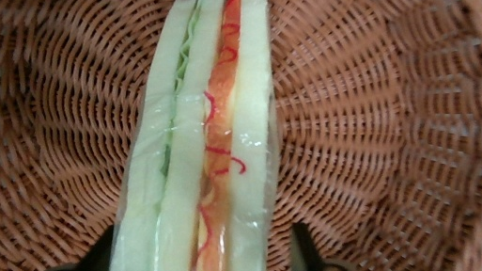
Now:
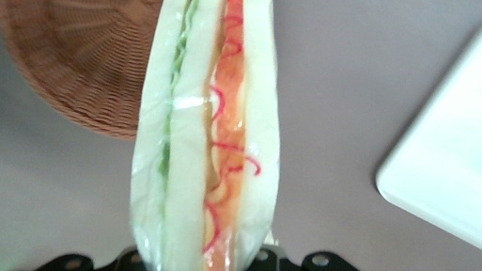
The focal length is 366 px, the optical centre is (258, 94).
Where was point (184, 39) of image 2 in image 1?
moved
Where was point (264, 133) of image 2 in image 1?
moved
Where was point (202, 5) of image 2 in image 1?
moved
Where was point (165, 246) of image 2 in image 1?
moved
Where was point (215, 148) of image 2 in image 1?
moved
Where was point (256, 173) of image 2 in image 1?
moved
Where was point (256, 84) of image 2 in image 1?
moved
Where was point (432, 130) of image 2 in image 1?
out of view
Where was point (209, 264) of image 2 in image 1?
moved
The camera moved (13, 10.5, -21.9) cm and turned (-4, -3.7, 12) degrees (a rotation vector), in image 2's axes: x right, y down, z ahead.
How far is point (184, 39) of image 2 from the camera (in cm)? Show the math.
Match in image 1: it moved, so can't triangulate
Depth by eye ≈ 13.8 cm
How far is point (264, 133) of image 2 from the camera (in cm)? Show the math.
Match in image 1: it moved, so can't triangulate
Depth by eye ≈ 11.6 cm
